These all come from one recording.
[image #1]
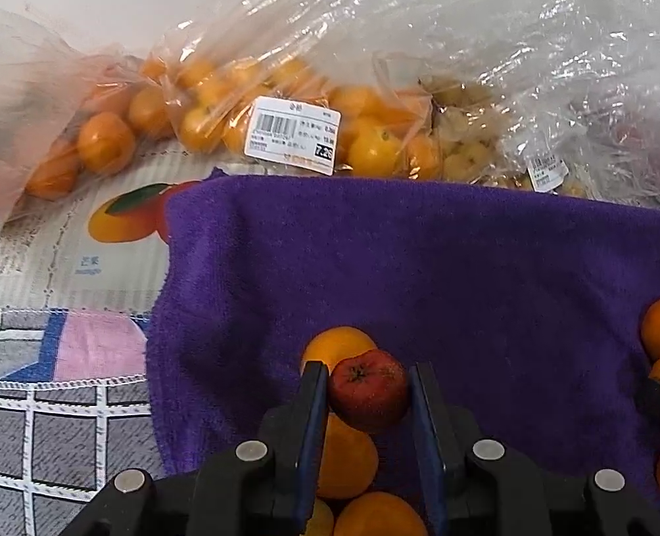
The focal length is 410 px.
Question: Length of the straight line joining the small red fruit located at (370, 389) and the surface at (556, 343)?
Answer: 13.4 cm

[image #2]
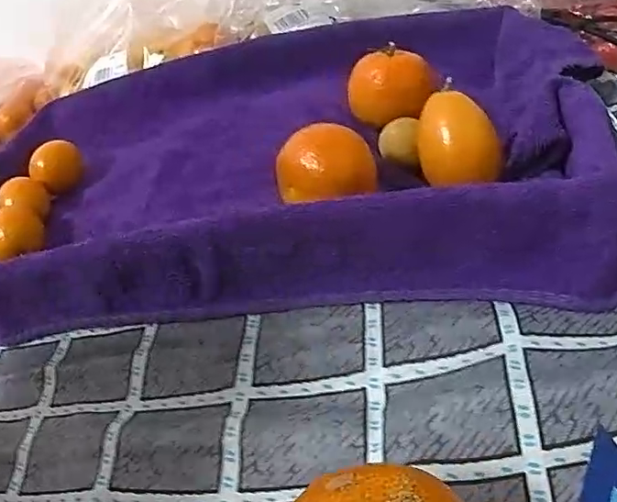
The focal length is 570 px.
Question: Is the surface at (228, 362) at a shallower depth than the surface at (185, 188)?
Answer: Yes

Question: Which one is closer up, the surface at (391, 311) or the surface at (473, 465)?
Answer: The surface at (473, 465)

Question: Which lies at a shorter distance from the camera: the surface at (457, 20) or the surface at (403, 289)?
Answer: The surface at (403, 289)

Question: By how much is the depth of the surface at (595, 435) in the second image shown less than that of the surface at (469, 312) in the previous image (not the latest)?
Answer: 6.6 cm

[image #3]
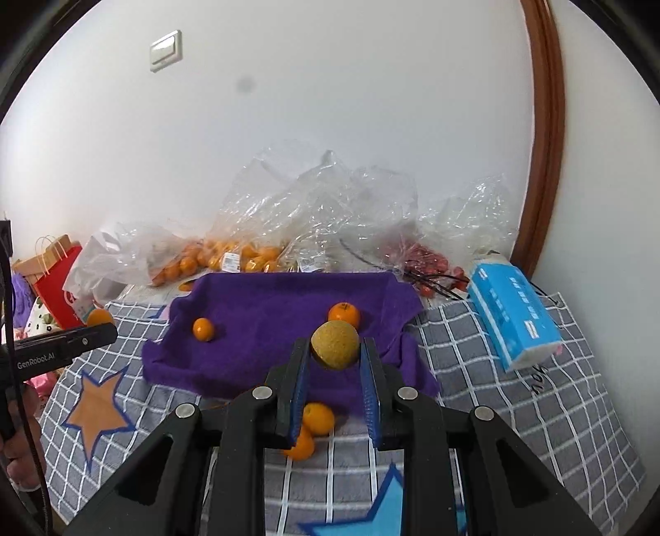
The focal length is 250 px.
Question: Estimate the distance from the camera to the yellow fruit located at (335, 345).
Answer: 11.5 cm

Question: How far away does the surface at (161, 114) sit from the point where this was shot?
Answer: 36.6 cm

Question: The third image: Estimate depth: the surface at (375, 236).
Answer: 36.9 cm

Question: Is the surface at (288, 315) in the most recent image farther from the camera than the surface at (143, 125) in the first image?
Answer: Yes

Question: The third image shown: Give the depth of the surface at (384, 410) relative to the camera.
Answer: 6.8 cm

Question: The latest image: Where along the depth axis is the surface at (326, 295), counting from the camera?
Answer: 39.7 cm

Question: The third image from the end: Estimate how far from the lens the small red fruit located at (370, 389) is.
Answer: 10.4 cm

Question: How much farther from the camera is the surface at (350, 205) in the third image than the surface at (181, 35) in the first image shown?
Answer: 14.0 cm

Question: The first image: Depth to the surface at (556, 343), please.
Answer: 18.5 cm

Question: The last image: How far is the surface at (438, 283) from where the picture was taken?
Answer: 39.1 cm

